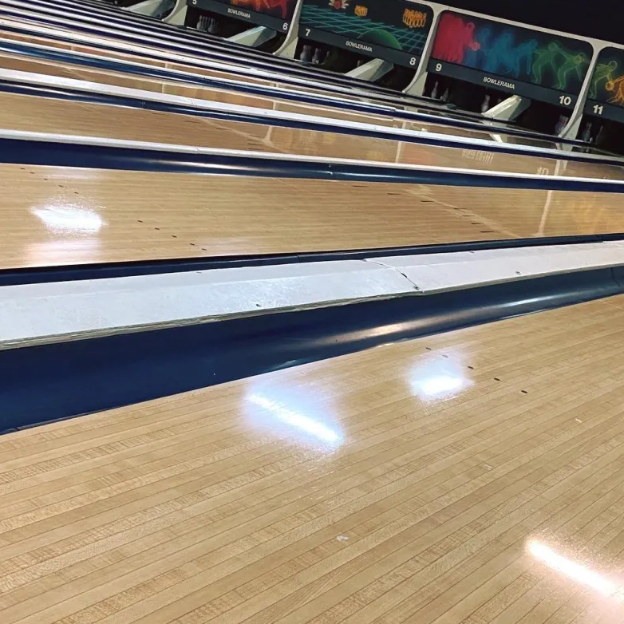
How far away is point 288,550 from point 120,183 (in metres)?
1.79

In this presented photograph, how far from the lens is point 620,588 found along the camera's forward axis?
131 centimetres

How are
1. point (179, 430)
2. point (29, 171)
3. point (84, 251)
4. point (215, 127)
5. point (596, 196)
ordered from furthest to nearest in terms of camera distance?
point (596, 196) > point (215, 127) > point (29, 171) > point (84, 251) > point (179, 430)

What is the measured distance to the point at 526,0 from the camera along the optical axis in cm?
824

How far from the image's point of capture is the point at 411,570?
125 cm

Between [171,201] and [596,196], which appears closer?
[171,201]

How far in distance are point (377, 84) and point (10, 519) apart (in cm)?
799

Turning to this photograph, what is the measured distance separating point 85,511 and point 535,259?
88.3 inches

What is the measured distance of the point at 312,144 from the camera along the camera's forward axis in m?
4.28

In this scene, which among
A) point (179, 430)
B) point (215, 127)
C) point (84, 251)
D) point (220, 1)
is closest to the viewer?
point (179, 430)

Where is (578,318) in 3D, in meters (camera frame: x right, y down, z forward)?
(0.78, 0.02, 2.73)

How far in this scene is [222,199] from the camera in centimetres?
292

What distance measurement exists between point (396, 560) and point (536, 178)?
416cm

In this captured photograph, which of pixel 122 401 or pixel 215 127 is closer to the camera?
pixel 122 401

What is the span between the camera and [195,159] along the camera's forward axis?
335cm

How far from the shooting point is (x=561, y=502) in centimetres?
154

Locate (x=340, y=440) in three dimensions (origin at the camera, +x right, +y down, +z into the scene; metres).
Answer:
(0.05, 0.21, 1.57)

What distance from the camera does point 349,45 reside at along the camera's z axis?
353 inches

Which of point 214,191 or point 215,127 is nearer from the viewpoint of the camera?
point 214,191

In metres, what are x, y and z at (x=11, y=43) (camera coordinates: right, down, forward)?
(-1.50, -1.35, 4.82)

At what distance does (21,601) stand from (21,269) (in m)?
1.02

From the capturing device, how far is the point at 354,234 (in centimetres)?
291

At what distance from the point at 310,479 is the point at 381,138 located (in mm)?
3972
